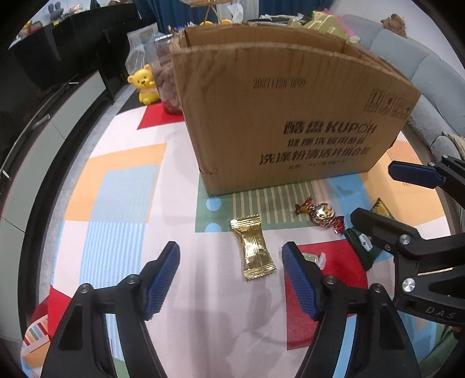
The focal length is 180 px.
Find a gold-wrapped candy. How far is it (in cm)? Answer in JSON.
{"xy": [253, 247], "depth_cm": 16.0}
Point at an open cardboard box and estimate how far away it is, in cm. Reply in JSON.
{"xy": [290, 122], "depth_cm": 11.4}
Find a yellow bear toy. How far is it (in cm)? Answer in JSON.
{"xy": [144, 87], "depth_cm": 28.6}
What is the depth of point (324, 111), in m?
0.10
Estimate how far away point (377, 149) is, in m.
0.15
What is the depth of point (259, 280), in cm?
15.1
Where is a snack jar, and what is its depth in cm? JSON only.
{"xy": [165, 78], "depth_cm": 22.2}
